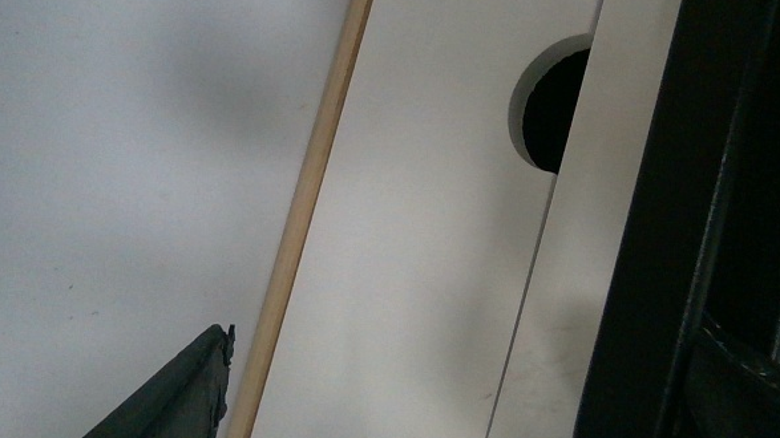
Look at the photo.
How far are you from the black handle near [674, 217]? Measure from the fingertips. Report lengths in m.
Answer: 0.047 m
